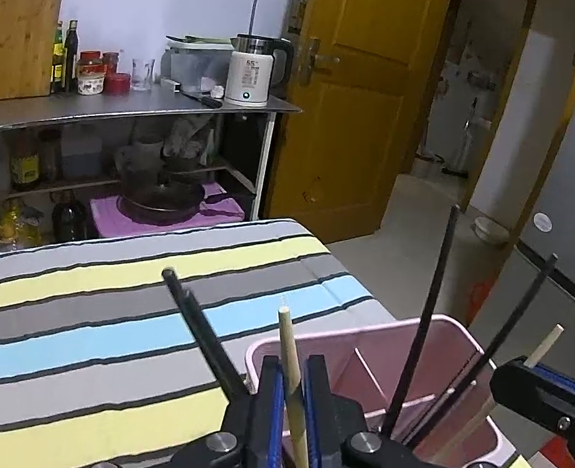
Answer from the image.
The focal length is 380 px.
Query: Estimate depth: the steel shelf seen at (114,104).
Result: It's roughly 104.2 cm from the lens.
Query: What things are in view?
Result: A pink holder, dark and light sticks, a striped surface, a shelf with a kettle, bottles, jars and a pan, and a wooden door.
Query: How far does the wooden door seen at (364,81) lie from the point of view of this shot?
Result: 155.0 cm from the camera.
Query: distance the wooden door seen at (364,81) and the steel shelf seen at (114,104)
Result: It comes to 102.6 cm.
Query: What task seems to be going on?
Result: The gripper seems to be handling a light wooden chopstick at a pink holder.
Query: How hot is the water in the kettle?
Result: Can't tell from the photo.
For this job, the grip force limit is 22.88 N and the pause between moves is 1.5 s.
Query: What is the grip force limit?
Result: The grip force limit is 22.88 N.
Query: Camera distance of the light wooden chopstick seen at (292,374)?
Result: The camera is 11.0 cm from the light wooden chopstick seen at (292,374).
